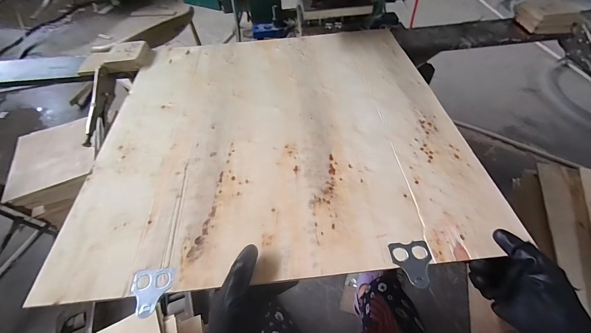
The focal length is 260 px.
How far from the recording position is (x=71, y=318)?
1.144 meters

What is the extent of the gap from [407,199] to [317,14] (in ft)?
1.568

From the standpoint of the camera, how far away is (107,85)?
0.640 m

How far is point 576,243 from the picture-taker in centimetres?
66.1

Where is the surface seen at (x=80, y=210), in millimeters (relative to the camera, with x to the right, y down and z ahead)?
(-323, 66, 391)

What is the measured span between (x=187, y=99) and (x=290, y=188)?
12.64 inches

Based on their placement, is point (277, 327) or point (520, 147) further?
point (520, 147)

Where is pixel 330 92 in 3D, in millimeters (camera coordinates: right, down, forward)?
(71, -151, 533)

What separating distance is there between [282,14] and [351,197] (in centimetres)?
87.1

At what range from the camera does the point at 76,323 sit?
44.89 inches

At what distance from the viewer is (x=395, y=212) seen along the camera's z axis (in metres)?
0.362

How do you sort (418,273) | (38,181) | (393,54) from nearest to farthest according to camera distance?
(418,273) < (393,54) < (38,181)

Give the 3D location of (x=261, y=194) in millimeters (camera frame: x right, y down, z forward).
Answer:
(-52, 42, 396)

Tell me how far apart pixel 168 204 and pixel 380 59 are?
0.536 m

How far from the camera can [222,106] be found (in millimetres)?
525

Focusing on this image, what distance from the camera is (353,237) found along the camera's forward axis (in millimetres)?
344

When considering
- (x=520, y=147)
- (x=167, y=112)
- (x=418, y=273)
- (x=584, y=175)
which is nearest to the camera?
(x=418, y=273)

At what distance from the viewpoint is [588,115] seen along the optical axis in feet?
5.368

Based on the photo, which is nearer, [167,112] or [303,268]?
[303,268]

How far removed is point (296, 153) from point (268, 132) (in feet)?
0.234

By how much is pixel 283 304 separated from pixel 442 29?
1.147m

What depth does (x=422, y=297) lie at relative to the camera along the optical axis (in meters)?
1.174
